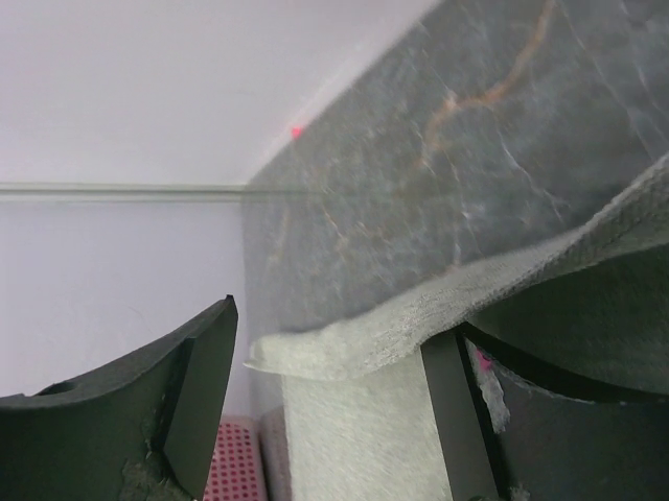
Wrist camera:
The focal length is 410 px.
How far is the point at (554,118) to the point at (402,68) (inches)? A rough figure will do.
Roughly 4 in.
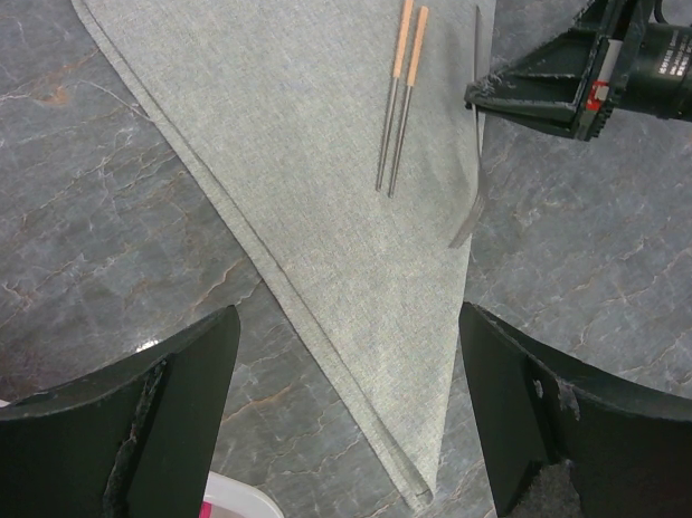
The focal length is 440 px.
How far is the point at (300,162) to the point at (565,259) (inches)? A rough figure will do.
Roughly 11 in.
